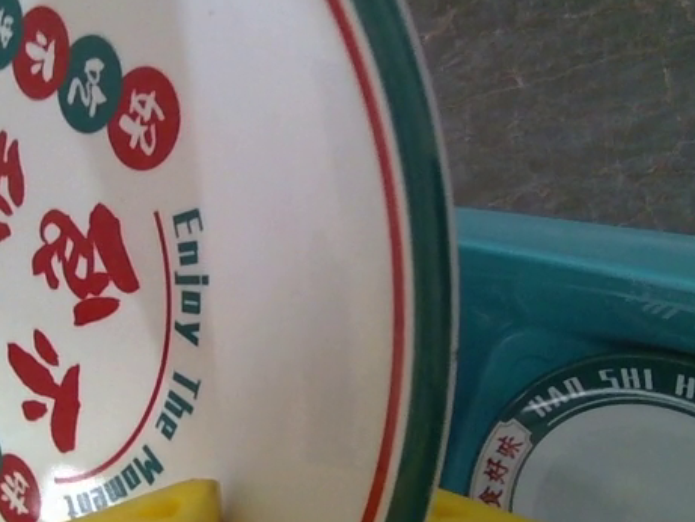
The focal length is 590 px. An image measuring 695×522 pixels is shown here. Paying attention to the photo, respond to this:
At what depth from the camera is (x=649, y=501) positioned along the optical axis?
300 millimetres

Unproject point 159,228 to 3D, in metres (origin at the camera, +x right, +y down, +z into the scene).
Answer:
(-0.031, -0.005, 0.094)

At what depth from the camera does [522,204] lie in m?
0.423

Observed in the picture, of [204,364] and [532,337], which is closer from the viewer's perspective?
[204,364]

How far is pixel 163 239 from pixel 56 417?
0.049 meters

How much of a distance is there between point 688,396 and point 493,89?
10.57 inches

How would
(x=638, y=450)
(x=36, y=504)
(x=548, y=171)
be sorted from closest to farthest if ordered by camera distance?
1. (x=36, y=504)
2. (x=638, y=450)
3. (x=548, y=171)

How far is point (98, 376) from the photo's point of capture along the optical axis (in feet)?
0.346

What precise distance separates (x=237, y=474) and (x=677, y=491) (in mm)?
284

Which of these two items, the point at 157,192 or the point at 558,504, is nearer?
the point at 157,192

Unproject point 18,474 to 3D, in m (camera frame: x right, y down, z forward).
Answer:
(-0.071, 0.046, 0.120)

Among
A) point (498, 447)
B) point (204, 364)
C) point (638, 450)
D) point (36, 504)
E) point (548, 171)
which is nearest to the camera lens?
point (204, 364)

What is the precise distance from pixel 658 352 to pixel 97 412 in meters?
0.280

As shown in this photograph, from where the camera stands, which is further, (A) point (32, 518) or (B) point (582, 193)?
(B) point (582, 193)

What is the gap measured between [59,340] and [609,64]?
15.89 inches

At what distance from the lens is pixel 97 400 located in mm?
106

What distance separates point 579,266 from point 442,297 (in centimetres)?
14.3

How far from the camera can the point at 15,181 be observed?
0.112 metres

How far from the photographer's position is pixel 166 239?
93 mm

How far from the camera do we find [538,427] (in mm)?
334

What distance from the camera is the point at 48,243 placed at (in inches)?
4.29

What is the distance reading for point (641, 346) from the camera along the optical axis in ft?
1.004

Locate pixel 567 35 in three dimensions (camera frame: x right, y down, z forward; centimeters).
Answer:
(15.5, -16.0, 43.6)
